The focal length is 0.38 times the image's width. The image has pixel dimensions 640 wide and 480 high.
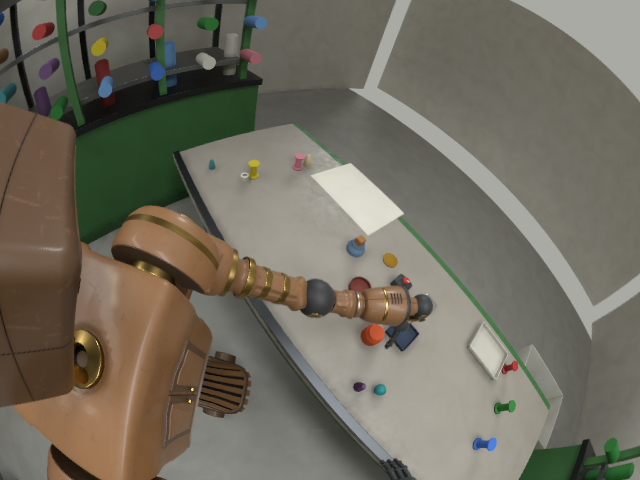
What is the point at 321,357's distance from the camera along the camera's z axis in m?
0.901

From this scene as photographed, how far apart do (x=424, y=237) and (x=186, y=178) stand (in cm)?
252.8

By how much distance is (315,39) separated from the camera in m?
3.675

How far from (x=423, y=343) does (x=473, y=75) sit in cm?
606.3

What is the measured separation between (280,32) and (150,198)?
3689 mm

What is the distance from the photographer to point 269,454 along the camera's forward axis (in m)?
1.162

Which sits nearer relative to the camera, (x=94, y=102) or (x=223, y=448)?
(x=223, y=448)

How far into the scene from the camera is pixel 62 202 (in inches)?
2.60

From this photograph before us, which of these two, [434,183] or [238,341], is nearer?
[238,341]

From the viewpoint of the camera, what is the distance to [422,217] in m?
2.907

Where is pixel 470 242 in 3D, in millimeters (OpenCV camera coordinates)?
(2084, 35, 2890)

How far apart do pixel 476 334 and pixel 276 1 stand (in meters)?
5.050

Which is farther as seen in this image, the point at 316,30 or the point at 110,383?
the point at 316,30

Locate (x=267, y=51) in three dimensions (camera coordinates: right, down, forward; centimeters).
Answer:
(-95.9, -344.2, 338.7)

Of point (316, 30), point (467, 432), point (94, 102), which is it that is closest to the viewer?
point (467, 432)

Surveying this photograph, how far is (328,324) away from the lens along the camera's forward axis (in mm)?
992

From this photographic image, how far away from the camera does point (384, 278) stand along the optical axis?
1.196 meters

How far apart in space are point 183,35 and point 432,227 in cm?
457.3

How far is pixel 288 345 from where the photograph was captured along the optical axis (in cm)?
85.6

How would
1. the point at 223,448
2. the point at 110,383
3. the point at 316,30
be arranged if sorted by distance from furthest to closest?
the point at 316,30 > the point at 223,448 > the point at 110,383

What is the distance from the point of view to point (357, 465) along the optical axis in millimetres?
1204

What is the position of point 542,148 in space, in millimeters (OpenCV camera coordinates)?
(4886, -2009, 3404)

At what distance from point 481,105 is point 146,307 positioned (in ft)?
21.223
